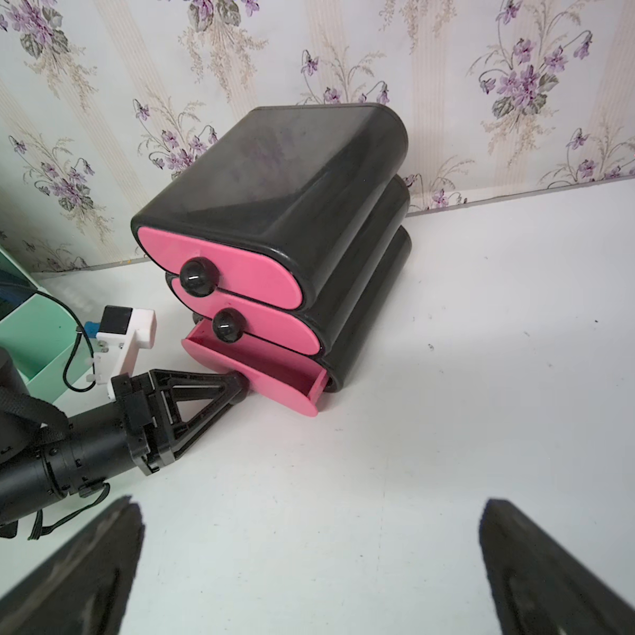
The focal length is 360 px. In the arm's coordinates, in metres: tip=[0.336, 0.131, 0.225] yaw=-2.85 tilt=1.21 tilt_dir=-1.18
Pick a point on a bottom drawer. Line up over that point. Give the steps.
Bottom drawer: at (259, 379)
Where the gripper would land: (380, 606)
Gap right in the image ~ -0.096 m
Gap up in the image ~ 0.172 m
Image right, in the arm's axes = (cos(yaw), sin(yaw)) = (cos(-2.85), sin(-2.85)) = (-0.958, -0.287)
Image up, in the arm's axes = (-sin(yaw), cos(yaw)) = (0.287, -0.958)
Move = gap right * image right + gap up * image up = -0.096 * (-0.958, -0.287) + 0.172 * (0.287, -0.958) = (0.141, -0.137) m
Goal = tip + move = (0.336, 0.131) + (0.141, -0.137) = (0.477, -0.006) m
Distance to move = sqrt(0.141**2 + (-0.137)**2) = 0.197 m
Already lined up (within 0.02 m)? 0.197 >= 0.02, so no
